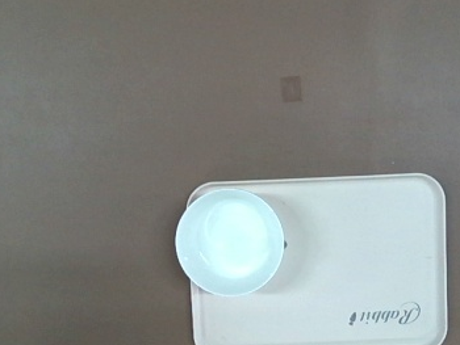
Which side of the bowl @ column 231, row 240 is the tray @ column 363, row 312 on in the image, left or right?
right
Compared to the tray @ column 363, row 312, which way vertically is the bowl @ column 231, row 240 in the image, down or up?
up
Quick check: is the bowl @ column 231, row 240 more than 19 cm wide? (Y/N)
N
